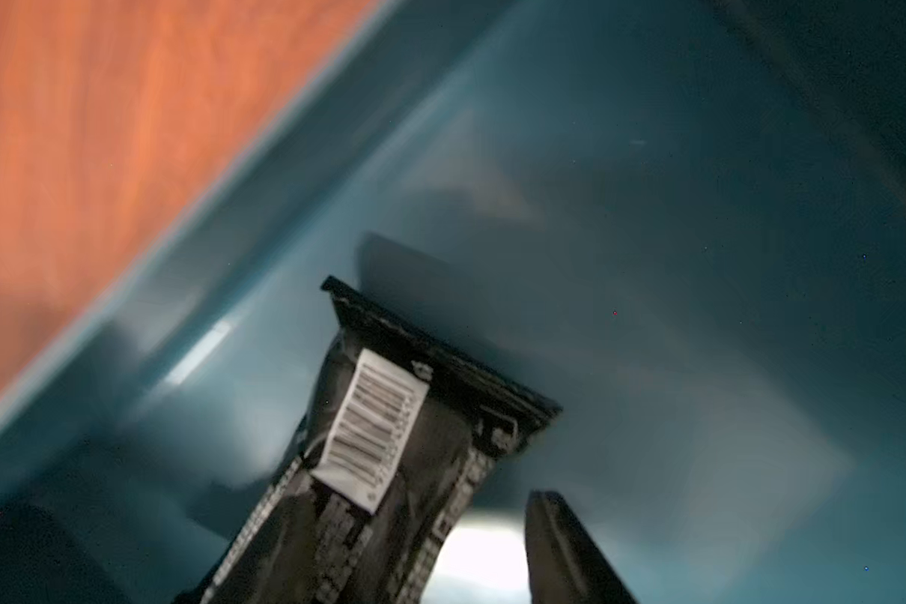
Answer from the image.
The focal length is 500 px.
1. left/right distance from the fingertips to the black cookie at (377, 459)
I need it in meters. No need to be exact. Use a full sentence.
With respect to the gripper tips, the lateral displacement of the black cookie at (377, 459) is 0.01 m left.
